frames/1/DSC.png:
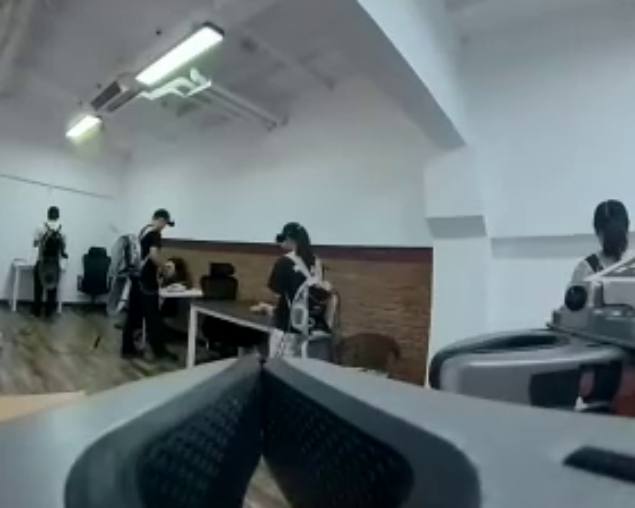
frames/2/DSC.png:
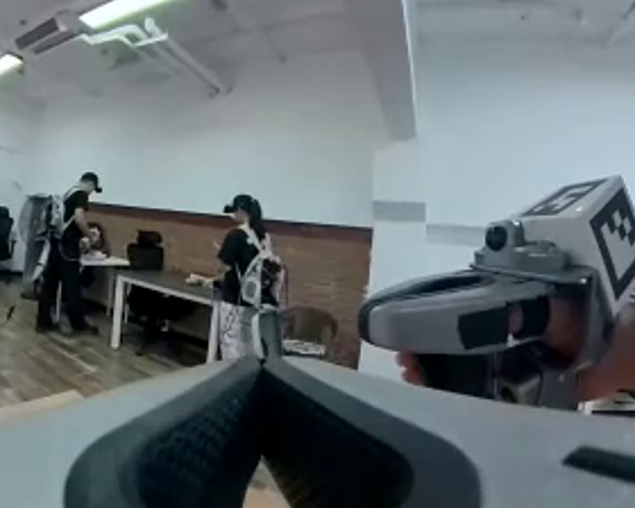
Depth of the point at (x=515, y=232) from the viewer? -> About 0.22 m.
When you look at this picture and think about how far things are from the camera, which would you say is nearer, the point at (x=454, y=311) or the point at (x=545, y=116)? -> The point at (x=454, y=311).
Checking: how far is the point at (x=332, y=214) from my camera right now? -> About 3.08 m.
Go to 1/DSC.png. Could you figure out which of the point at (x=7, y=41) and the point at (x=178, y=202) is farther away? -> The point at (x=178, y=202).
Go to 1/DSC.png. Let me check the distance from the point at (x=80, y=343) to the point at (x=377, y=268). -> About 3.45 m.
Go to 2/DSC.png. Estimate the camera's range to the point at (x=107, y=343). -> About 2.91 m.
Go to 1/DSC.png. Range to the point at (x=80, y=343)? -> About 3.47 m.
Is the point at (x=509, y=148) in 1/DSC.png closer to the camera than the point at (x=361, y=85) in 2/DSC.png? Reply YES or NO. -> YES.
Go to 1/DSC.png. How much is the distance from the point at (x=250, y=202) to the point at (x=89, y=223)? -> About 3.59 m.
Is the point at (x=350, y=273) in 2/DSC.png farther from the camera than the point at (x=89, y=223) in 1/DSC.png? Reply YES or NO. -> NO.
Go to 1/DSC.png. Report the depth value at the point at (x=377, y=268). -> About 3.07 m.
